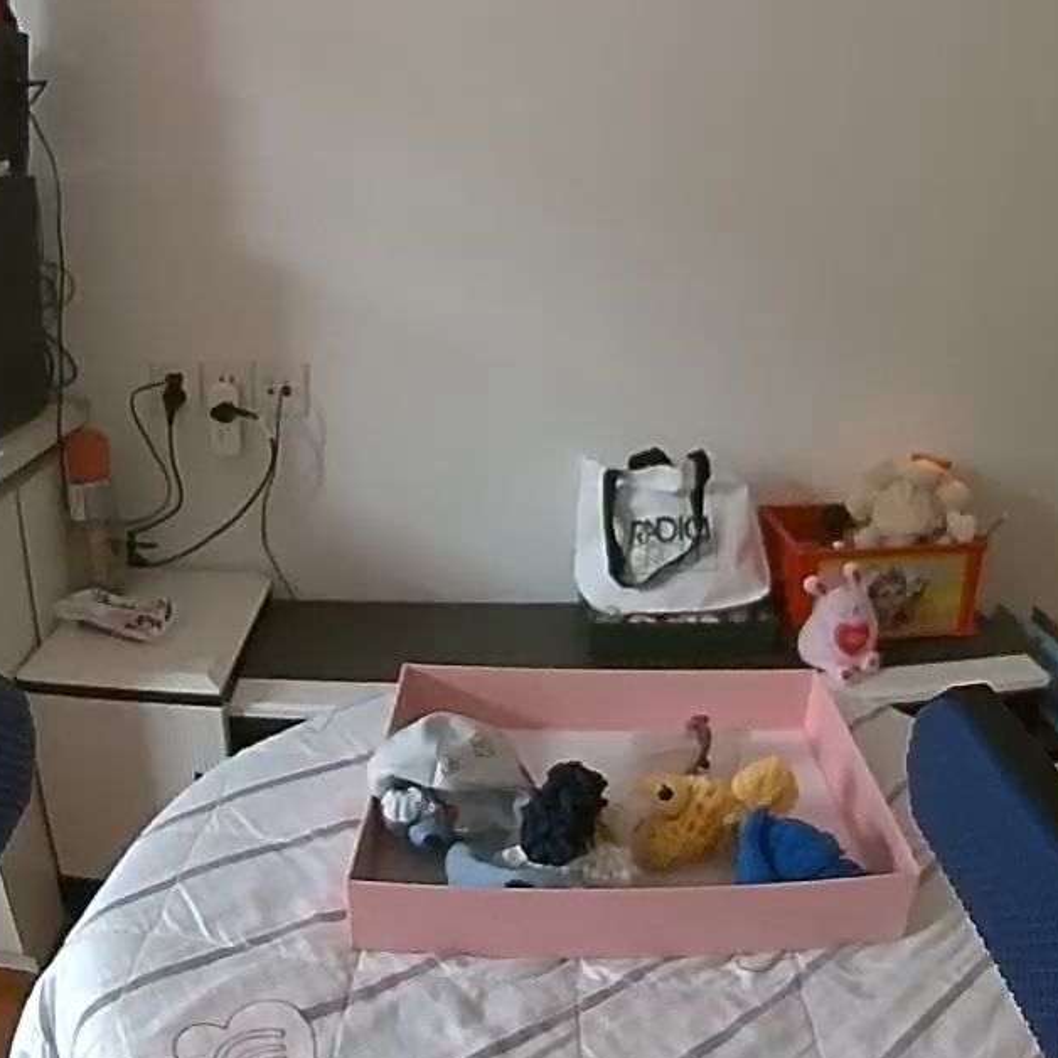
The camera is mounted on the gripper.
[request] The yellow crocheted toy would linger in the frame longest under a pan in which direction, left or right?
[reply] right
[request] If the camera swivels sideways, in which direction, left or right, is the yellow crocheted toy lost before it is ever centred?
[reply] left
